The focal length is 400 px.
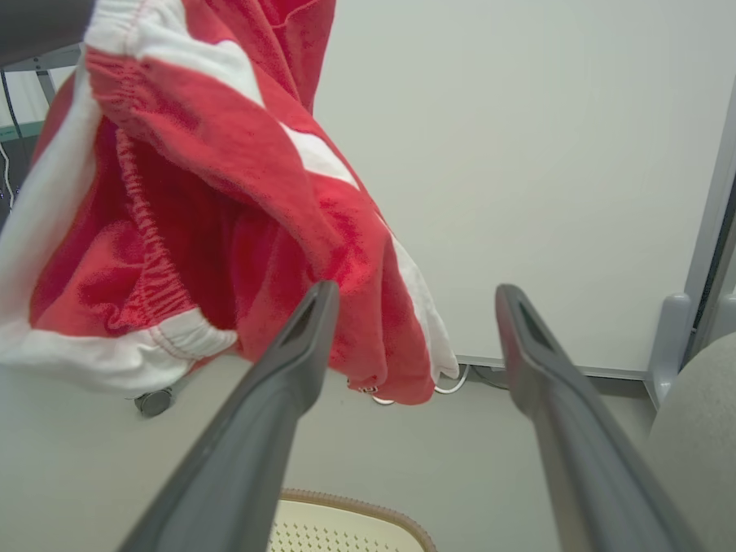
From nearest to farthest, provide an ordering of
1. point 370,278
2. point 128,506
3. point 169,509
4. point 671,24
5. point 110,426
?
1. point 169,509
2. point 370,278
3. point 671,24
4. point 128,506
5. point 110,426

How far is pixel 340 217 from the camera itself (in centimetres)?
12.0

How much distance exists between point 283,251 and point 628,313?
2.192ft

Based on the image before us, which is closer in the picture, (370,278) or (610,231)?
(370,278)

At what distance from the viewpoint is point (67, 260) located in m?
0.128

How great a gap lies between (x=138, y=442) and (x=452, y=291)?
64.3cm

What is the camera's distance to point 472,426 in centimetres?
70.4

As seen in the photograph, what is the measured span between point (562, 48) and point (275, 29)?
0.475 meters

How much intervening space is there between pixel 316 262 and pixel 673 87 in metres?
0.581

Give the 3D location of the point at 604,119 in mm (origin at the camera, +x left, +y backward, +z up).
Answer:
(-320, -501, 214)

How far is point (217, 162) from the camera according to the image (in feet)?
0.337

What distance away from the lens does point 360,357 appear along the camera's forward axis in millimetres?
131

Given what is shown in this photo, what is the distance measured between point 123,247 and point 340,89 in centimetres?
55.1

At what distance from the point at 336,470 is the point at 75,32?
66.8 cm

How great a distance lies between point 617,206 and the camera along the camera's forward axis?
21.37 inches

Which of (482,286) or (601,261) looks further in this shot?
(482,286)

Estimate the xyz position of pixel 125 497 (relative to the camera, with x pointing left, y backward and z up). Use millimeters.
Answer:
(389, -679, -357)

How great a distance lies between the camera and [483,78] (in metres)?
0.532

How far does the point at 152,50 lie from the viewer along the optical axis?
0.100 meters

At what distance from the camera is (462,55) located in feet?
1.733

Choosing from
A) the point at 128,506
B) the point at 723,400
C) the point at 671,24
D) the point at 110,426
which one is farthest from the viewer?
the point at 110,426

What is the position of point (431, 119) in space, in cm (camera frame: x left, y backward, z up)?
(-9.3, -58.0, 23.2)

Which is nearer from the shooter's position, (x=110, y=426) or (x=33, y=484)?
(x=33, y=484)
